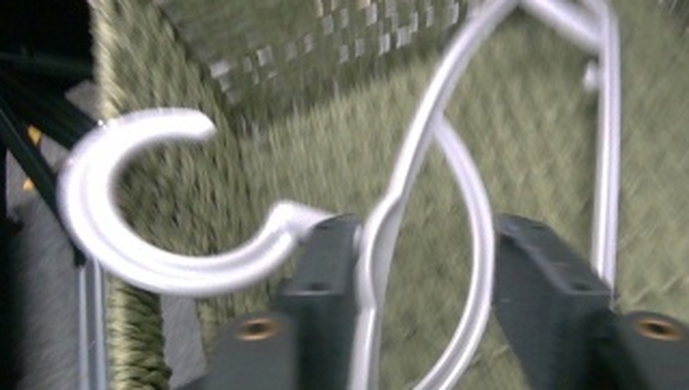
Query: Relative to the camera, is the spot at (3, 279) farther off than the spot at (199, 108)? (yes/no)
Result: yes
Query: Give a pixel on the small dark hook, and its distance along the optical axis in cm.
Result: small dark hook not found
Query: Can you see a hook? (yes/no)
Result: yes
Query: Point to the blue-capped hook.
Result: blue-capped hook not visible
